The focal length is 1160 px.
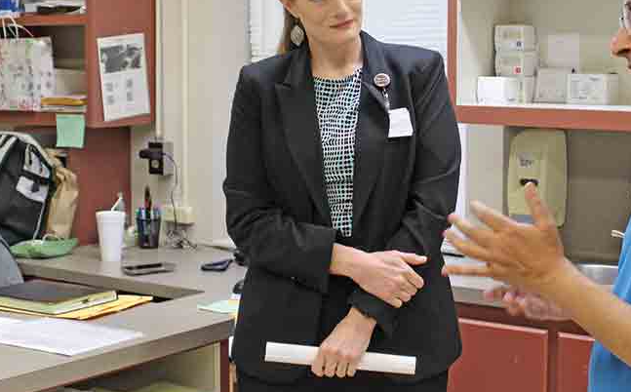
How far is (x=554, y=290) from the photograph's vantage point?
1.41m

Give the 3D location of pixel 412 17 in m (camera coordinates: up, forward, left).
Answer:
(0.63, 4.08, -0.34)

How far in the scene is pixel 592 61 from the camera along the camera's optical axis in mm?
3607

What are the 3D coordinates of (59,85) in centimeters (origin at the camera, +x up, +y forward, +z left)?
(42, 441, 97)

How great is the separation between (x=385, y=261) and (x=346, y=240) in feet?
0.41

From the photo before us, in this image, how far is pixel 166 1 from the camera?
4.41 meters

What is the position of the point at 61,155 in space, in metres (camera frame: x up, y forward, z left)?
(0.15, 4.43, 0.96)

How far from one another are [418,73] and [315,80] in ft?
0.72

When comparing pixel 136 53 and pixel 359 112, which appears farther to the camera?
pixel 136 53

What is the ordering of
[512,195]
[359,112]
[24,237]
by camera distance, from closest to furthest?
[359,112], [512,195], [24,237]

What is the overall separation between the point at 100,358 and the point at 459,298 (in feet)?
3.54

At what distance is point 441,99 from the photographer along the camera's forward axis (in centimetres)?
247

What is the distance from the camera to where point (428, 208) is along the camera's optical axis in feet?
7.86

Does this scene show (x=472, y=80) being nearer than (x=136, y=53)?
Yes

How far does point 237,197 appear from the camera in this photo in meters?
2.44

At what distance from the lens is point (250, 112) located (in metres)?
2.46

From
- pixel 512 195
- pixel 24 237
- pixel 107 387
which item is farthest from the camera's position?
pixel 24 237

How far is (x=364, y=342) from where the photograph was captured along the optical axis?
2.34 metres

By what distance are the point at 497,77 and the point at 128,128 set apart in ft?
5.49

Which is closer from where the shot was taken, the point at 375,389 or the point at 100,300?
the point at 375,389

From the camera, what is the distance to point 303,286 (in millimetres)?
2418

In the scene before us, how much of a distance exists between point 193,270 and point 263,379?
1468mm

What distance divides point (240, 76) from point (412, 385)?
2.45 ft
